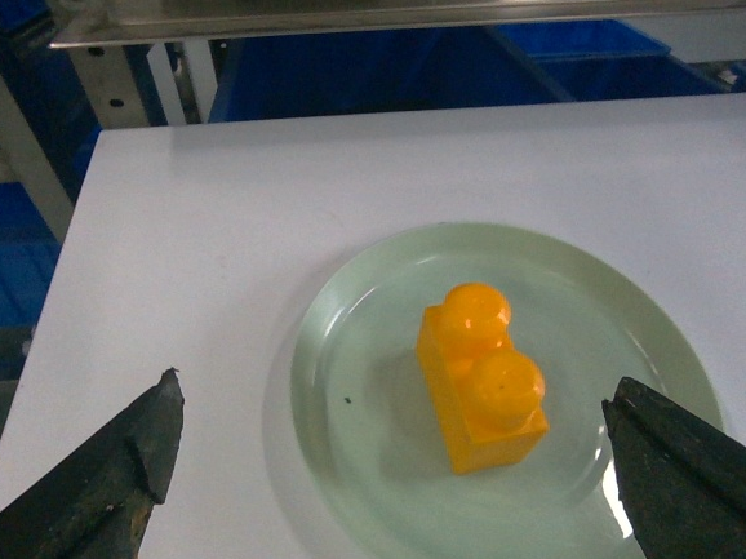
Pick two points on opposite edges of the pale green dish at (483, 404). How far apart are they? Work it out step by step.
True span ≈ 18.1 cm
Opposite edges: (292, 404), (716, 404)
Span in the image = 716 − 292 = 424 px
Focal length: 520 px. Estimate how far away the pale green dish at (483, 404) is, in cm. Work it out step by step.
Depth = focal length × true span ÷ span in the image = 520 × 18.1 ÷ 424 = 22.2 cm
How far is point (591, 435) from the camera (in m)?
0.228
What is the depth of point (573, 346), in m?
0.256
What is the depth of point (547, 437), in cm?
22.8
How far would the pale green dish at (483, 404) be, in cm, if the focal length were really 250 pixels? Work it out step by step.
Depth = focal length × true span ÷ span in the image = 250 × 18.1 ÷ 424 = 10.7 cm
